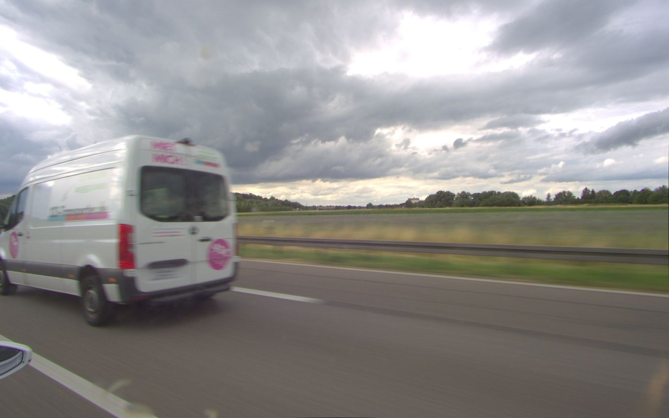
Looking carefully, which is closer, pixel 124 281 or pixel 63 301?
pixel 124 281

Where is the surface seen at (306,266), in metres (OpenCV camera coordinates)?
(-0.86, 1.49, 10.42)

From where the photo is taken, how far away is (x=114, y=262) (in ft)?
14.7

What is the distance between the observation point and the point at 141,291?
413cm

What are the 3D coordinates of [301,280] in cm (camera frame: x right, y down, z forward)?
(-79, 147, 807)

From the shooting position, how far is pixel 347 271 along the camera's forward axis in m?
9.36

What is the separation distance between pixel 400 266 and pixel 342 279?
2243 millimetres

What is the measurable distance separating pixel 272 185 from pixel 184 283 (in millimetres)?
2146

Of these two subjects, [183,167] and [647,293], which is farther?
[647,293]

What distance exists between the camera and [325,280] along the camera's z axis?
26.5 feet

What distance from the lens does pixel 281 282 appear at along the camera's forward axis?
7.90 metres

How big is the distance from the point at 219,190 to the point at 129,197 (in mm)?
1816

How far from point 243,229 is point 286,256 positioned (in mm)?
7377

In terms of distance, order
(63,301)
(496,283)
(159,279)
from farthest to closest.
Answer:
(496,283) → (63,301) → (159,279)

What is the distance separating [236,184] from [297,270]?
536cm

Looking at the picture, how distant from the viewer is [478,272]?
8.75m

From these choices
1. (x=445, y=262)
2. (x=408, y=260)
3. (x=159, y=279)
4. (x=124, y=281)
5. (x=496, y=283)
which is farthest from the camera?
(x=408, y=260)

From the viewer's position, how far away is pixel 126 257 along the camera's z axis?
14.1 ft

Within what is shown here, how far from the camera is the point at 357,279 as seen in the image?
26.7 ft

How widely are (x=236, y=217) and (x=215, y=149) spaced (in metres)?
0.89

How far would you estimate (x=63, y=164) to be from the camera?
5732 millimetres

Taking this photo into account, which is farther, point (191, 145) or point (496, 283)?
point (496, 283)

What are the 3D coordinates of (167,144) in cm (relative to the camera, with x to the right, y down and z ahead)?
(-203, -83, 415)
